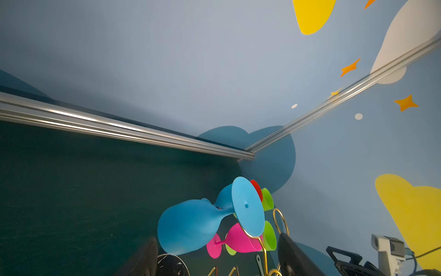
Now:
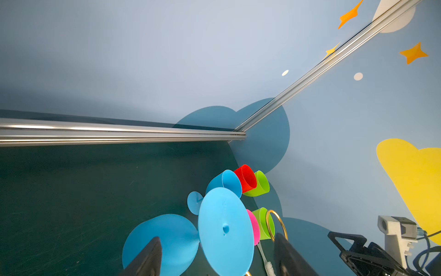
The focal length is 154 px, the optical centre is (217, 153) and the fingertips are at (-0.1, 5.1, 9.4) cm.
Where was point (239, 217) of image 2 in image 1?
[255, 200]
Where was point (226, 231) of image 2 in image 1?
[246, 207]
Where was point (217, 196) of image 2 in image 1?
[241, 183]
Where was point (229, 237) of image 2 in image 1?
[249, 210]
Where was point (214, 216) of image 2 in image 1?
[239, 195]
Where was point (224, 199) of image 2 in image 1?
[246, 186]
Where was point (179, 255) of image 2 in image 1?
[207, 225]
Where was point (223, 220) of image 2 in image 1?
[244, 200]
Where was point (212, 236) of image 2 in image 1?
[238, 207]
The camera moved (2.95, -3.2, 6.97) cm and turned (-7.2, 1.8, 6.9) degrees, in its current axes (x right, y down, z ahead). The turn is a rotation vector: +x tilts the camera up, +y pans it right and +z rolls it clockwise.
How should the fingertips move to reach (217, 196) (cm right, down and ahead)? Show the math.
Match in image 1: (241, 183)
Lens distortion: small
Without the rotation = (241, 183) rotated by (7.2, -1.8, -6.9) degrees = (238, 161)
Disparity in y = 161 − 196 = -35 px
Pixels from centre = 161 − 153 = 8 px
Depth = (focal length × move down − pixels from centre × move ahead) / disparity = (154 × (-3.2) − 8 × 6.97) / (-35) = (-492.8 − 55.76) / (-35) = -548.56 / (-35) = 15.7 cm
Right of the camera ≈ 0.0 cm
Down from the camera ≈ 4.1 cm
From the fingertips = (right, down, depth) − fingertips = (0.0, 4.1, 15.7) − (-0.1, 5.1, 9.4) = (0.1, -1.0, 6.3) cm
Is that point where the fingertips would close? no
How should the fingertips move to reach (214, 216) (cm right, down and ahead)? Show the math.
Match in image 1: (239, 195)
Lens distortion: small
Without the rotation = (239, 195) rotated by (7.2, -1.8, -6.9) degrees = (237, 172)
Disparity in y = 172 − 216 = -44 px
Pixels from centre = 172 − 153 = 19 px
Depth = (focal length × move down − pixels from centre × move ahead) / disparity = (154 × (-3.2) − 19 × 6.97) / (-44) = (-492.8 − 132.43) / (-44) = -625.23 / (-44) = 14.2 cm
Right of the camera ≈ -0.3 cm
Down from the camera ≈ 5.4 cm
From the fingertips = (right, down, depth) − fingertips = (-0.3, 5.4, 14.2) − (-0.1, 5.1, 9.4) = (-0.2, 0.3, 4.8) cm
Is that point where the fingertips would close? no
